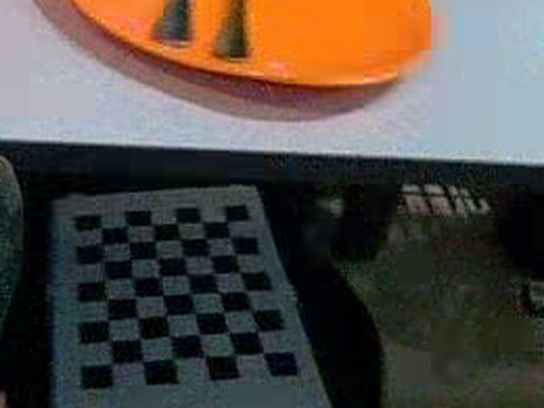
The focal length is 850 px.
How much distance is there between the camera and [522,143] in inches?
16.52

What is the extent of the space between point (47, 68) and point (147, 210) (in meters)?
0.656

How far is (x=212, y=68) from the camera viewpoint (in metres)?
0.394

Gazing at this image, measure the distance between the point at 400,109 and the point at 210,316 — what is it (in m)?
0.547

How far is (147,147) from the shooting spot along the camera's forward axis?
36.3 cm

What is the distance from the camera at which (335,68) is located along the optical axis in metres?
0.438

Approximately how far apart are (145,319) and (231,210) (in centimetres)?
21.2

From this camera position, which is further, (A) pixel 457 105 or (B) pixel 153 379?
(B) pixel 153 379

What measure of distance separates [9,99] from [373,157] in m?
0.167

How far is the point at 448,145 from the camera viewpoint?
0.406 meters

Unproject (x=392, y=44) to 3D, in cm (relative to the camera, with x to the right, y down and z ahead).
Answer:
(6.5, -8.6, 45.8)

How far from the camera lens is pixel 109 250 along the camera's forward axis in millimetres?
987

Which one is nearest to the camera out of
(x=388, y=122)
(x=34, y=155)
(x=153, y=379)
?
(x=34, y=155)

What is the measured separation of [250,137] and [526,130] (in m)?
0.147

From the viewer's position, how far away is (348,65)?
0.437 m

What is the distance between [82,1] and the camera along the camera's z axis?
0.429 m

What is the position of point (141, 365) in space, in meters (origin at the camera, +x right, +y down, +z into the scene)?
(-0.131, 0.159, 0.863)

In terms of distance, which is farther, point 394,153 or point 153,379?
point 153,379

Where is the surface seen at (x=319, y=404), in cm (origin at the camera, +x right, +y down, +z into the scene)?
(4.5, 19.4, 85.8)

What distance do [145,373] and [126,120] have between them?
0.525m

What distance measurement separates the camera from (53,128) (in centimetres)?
36.1

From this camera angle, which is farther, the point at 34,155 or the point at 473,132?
the point at 473,132

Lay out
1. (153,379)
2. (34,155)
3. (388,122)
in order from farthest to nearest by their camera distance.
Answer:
1. (153,379)
2. (388,122)
3. (34,155)
